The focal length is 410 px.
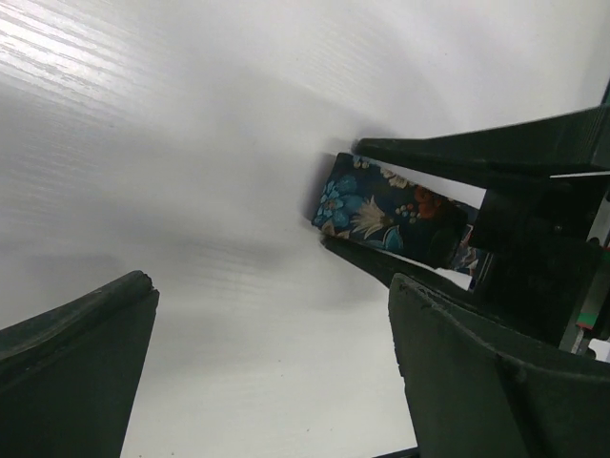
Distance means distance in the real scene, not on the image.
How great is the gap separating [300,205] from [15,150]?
0.13 meters

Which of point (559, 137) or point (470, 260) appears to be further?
point (470, 260)

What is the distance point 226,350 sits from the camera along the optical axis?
219mm

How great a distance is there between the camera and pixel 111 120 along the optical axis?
0.512ft

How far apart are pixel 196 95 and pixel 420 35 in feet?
0.48

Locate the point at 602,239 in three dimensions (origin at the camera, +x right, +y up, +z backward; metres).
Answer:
(0.109, -0.004, -0.157)

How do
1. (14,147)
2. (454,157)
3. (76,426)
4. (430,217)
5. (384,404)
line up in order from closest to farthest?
(76,426), (14,147), (454,157), (430,217), (384,404)

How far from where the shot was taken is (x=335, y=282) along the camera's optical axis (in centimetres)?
25.7

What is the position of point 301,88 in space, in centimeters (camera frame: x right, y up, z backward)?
(-0.2, 6.9, -20.5)

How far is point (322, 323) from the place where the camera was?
25.9 centimetres

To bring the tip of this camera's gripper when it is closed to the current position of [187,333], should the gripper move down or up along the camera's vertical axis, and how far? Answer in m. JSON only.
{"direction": "down", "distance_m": 0.034}

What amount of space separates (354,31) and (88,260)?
0.17 m

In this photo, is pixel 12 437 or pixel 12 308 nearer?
pixel 12 437

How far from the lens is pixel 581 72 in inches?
14.97

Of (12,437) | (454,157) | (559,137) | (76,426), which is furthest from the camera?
(454,157)

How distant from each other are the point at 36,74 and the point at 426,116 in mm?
215

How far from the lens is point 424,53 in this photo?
25.2 centimetres

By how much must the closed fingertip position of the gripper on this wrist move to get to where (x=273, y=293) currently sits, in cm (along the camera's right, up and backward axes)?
(-0.5, -1.7, -8.0)

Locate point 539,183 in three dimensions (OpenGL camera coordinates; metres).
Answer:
(0.103, 0.020, -0.186)

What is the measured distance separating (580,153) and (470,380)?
0.359 ft

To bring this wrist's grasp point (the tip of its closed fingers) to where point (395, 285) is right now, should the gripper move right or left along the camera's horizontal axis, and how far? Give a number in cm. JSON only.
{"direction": "right", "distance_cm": 4.3}

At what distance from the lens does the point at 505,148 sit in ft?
0.58

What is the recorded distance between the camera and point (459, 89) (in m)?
0.28

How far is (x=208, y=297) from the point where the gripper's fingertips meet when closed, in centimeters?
6.7

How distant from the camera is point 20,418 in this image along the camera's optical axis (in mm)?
72

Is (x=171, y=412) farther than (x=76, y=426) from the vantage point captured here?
Yes

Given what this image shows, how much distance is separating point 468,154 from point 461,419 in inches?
5.20
